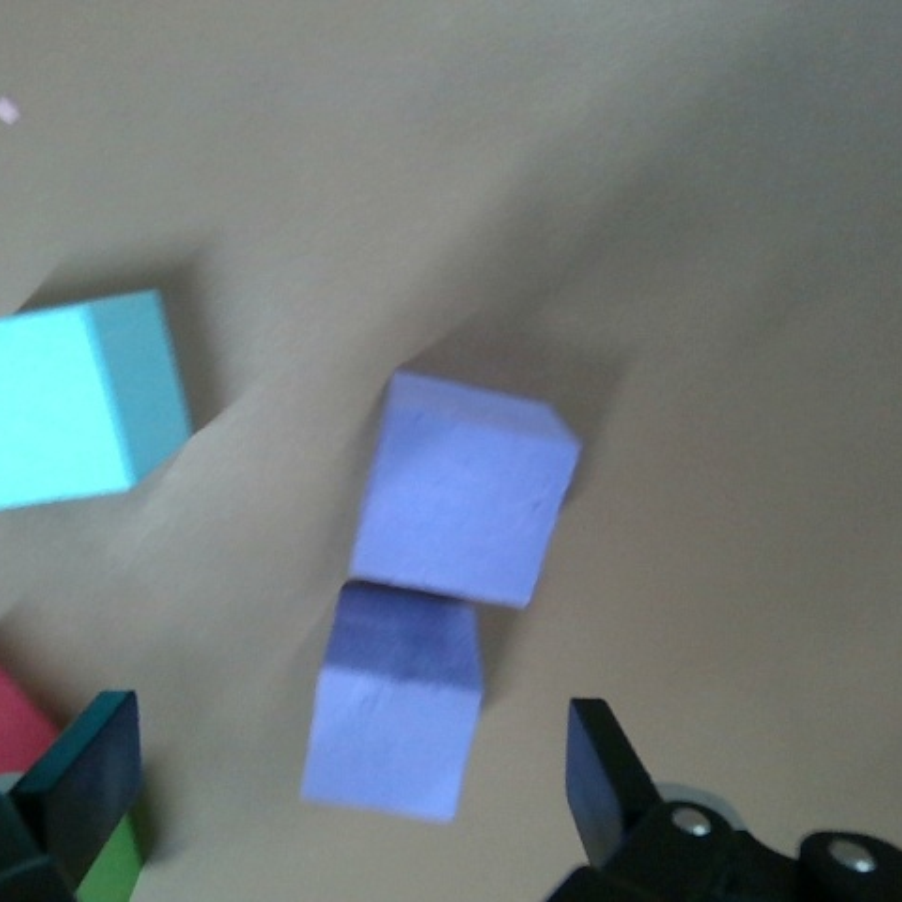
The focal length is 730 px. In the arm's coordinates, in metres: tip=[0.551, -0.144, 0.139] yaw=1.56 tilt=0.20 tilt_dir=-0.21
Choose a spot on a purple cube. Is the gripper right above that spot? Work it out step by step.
Purple cube: at (463, 491)
Where the gripper would land: (378, 576)
Error right in the picture ≈ 0.028 m
Error up in the picture ≈ 0.029 m
Picture right, in the arm's axes = (cos(yaw), sin(yaw)) = (cos(1.56), sin(1.56)) = (0.011, 1.000)
Picture up, in the arm's axes = (-sin(yaw), cos(yaw)) = (-1.000, 0.011)
Move = error right · picture right + error up · picture up = 0.028 · (0.011, 1.000) + 0.029 · (-1.000, 0.011) = (-0.029, 0.028) m
New position = tip + move = (0.551, -0.144) + (-0.029, 0.028) = (0.522, -0.116) m
Length of the move = √((-0.029)² + 0.028²) = 0.040 m
Lined up (within 0.02 m)? 0.040 ≥ 0.02, so no
